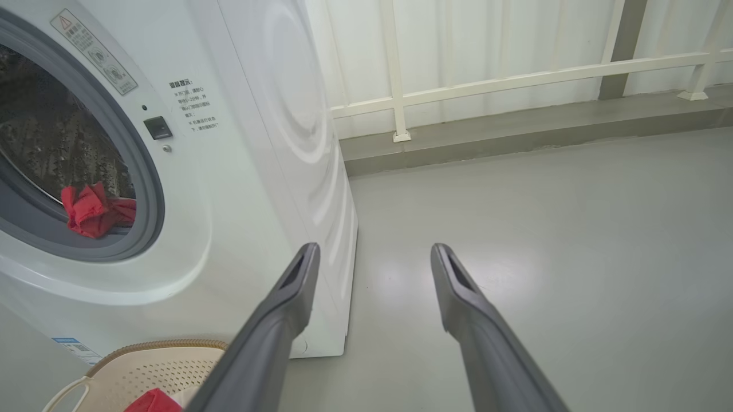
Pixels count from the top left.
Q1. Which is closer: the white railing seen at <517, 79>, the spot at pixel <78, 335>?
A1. spot at pixel <78, 335>

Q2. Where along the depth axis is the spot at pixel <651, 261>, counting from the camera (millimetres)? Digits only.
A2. 625

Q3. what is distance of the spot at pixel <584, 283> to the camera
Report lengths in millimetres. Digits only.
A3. 619

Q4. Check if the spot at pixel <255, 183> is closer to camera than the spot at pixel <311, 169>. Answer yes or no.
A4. Yes

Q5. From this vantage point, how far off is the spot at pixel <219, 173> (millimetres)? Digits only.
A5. 317

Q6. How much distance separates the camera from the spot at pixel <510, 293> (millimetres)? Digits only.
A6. 636

